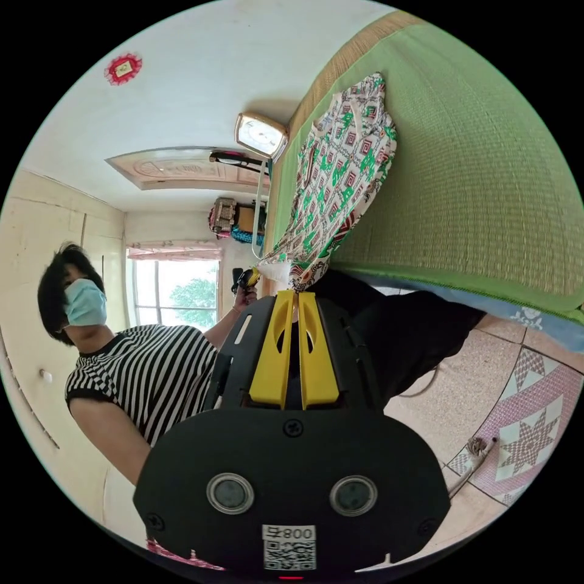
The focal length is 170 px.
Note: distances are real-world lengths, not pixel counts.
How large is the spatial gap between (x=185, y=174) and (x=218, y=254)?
6.026ft

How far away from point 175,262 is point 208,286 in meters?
0.98

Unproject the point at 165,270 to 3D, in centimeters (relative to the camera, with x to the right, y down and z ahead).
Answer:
(-300.1, -60.3, 332.7)

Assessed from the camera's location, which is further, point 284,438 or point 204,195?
point 204,195

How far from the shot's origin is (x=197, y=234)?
320.5cm

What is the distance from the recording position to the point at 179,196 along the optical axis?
7.649ft

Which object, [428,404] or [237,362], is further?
[428,404]

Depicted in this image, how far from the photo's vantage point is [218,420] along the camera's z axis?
0.145ft

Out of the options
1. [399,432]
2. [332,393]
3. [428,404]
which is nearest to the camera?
[399,432]

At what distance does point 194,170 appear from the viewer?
1650 millimetres

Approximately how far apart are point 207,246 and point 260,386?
3.82 meters

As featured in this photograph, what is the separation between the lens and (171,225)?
299.4cm

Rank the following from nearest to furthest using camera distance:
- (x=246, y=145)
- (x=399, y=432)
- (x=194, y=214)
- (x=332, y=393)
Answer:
1. (x=399, y=432)
2. (x=332, y=393)
3. (x=246, y=145)
4. (x=194, y=214)

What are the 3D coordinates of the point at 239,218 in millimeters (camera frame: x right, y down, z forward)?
(-958, -1379, 2766)

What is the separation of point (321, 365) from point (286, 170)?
1.16m

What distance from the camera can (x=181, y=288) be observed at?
3522mm

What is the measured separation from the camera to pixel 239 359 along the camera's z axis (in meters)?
0.07

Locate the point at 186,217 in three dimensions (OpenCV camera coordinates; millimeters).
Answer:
(-2323, -1694, 3047)

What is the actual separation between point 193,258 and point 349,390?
3.93m

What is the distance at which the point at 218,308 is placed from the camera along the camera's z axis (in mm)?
3714

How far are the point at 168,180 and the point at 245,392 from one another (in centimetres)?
327.3

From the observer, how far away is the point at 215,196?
2.46 meters

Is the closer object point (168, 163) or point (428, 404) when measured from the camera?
point (428, 404)
